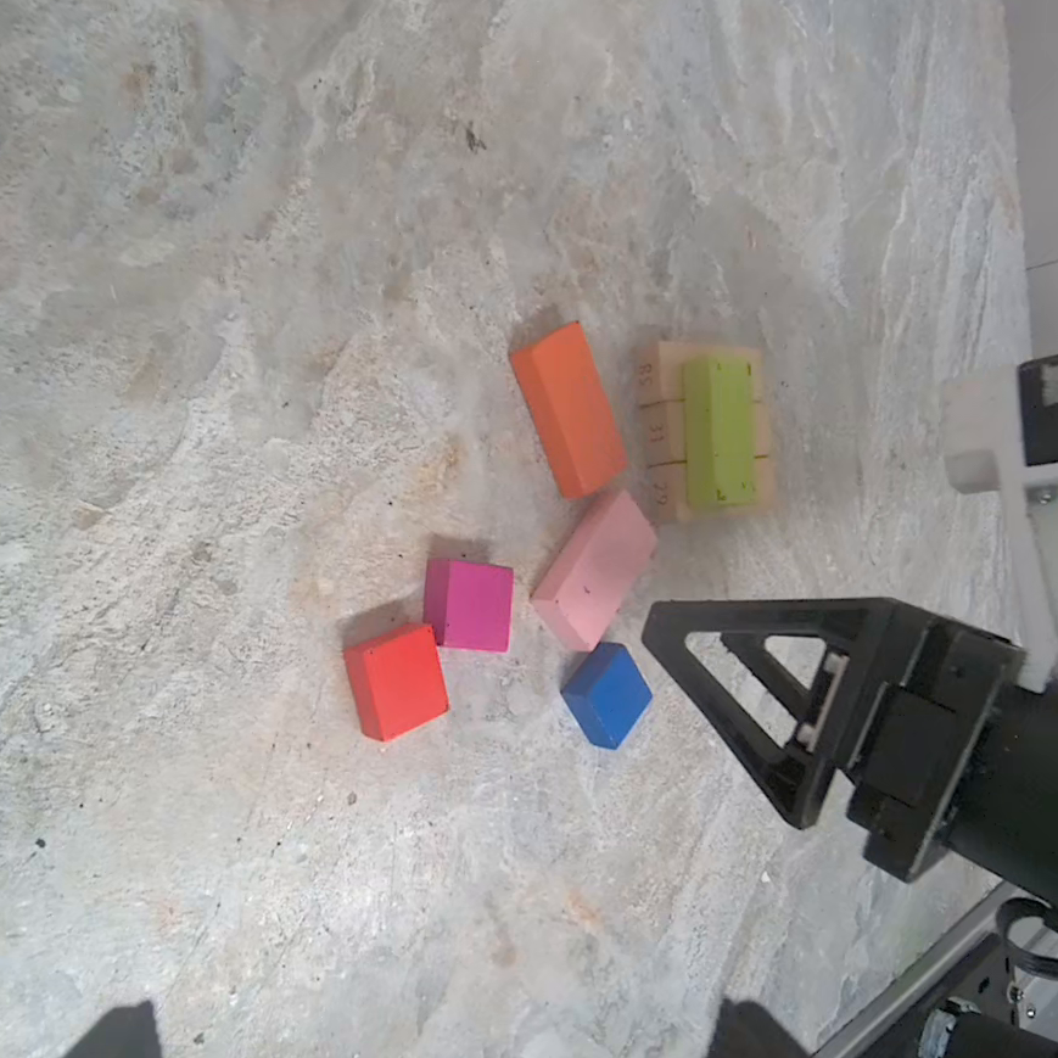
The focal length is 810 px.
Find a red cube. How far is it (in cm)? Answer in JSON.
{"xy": [391, 669], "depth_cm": 27.7}
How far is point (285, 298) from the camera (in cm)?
27.2
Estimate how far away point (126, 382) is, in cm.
24.4
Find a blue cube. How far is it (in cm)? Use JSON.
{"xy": [610, 694], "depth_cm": 33.5}
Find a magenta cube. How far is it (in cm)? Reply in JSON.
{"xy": [471, 593], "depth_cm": 29.5}
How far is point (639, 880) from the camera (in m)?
0.366
